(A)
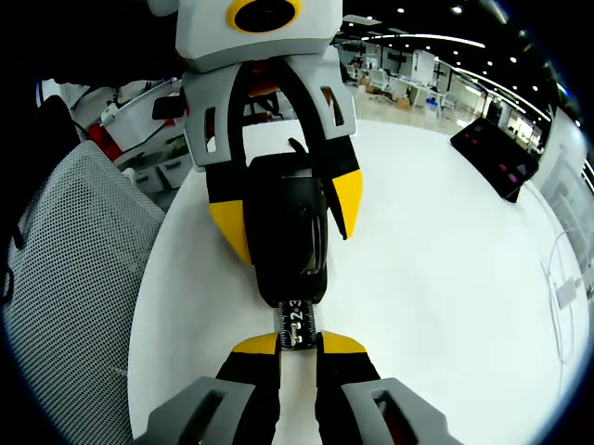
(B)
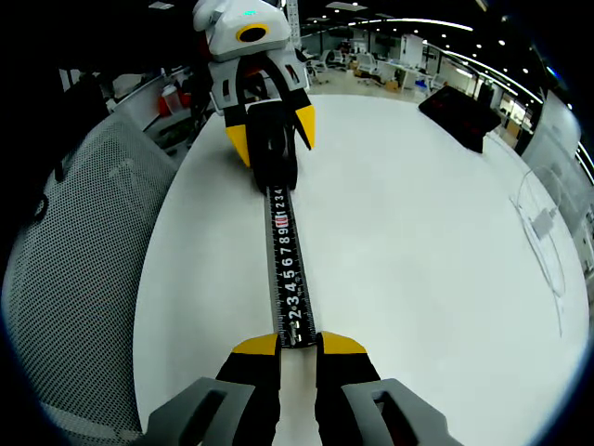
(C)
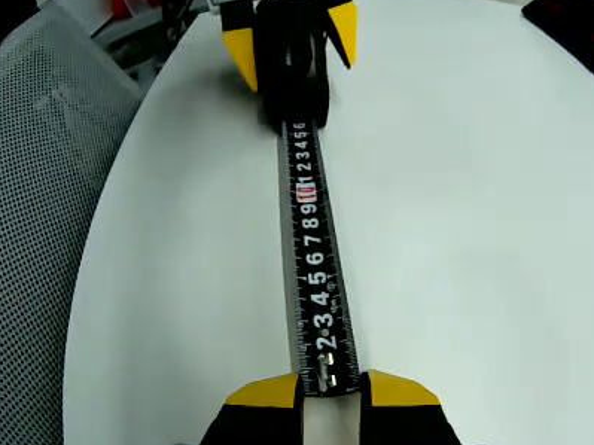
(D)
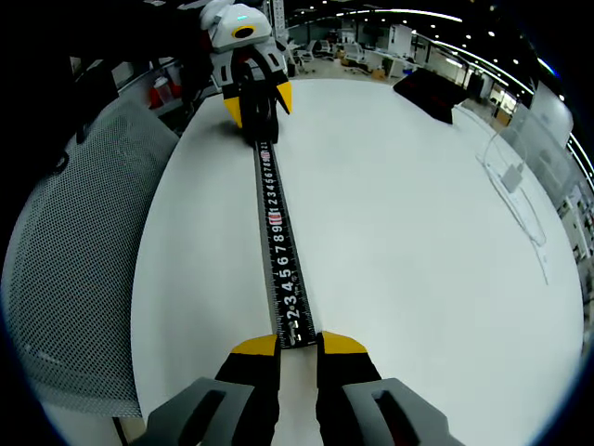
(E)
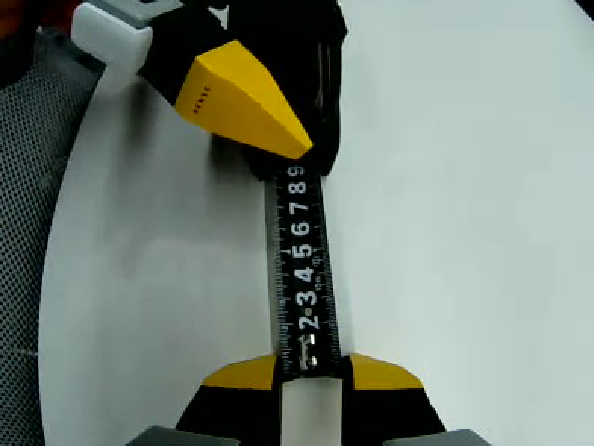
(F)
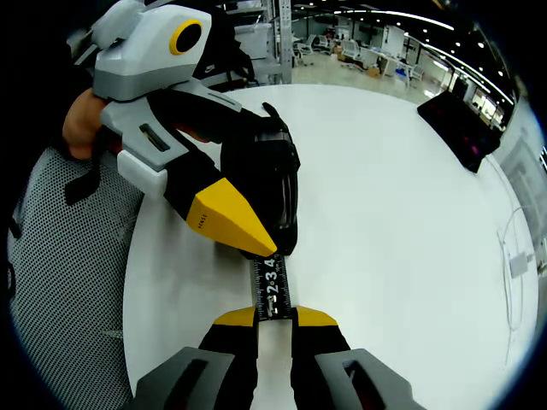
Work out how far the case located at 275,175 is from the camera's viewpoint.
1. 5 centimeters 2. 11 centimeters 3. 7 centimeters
2. 11 centimeters
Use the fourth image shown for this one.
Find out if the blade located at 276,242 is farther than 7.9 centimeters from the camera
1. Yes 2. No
1. Yes
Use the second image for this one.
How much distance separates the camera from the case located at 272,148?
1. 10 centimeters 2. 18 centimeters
2. 18 centimeters
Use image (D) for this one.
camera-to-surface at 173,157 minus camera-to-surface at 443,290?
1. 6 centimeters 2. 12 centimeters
2. 12 centimeters
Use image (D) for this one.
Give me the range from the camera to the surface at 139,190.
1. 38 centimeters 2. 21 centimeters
2. 21 centimeters
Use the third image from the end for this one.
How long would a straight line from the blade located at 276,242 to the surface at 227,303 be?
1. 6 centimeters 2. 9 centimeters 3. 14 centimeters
1. 6 centimeters
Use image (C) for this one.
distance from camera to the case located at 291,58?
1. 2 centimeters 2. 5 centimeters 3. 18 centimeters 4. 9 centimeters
3. 18 centimeters
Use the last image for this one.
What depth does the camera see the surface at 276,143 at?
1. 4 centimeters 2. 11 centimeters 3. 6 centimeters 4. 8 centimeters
2. 11 centimeters
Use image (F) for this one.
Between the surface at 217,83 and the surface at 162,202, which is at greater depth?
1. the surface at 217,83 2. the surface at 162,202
1. the surface at 217,83
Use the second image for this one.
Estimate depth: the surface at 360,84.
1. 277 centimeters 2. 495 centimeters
1. 277 centimeters
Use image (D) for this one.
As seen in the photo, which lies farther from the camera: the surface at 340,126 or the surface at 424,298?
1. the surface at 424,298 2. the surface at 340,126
2. the surface at 340,126
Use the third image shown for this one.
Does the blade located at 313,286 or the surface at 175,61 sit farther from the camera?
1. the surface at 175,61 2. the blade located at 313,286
1. the surface at 175,61
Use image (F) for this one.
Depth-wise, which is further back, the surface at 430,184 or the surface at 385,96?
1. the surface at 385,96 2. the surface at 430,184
1. the surface at 385,96
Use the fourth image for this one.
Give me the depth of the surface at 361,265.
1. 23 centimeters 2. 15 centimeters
2. 15 centimeters
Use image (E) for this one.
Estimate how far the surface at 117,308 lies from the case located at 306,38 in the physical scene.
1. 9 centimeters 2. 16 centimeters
2. 16 centimeters
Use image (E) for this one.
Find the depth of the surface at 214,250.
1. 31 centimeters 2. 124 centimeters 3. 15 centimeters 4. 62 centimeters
3. 15 centimeters
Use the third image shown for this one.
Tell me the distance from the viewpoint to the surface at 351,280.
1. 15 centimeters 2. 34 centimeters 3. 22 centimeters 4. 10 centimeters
1. 15 centimeters
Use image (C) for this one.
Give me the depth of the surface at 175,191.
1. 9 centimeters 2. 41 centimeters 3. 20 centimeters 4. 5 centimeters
3. 20 centimeters
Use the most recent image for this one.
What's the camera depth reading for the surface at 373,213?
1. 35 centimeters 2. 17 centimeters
2. 17 centimeters
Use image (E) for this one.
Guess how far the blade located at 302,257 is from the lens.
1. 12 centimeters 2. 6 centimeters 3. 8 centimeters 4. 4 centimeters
1. 12 centimeters
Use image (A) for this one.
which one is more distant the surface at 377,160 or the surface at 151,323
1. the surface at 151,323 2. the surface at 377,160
2. the surface at 377,160
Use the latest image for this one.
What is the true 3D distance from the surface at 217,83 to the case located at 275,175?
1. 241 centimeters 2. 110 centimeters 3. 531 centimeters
2. 110 centimeters
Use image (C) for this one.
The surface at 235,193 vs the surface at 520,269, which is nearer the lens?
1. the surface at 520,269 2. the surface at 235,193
1. the surface at 520,269
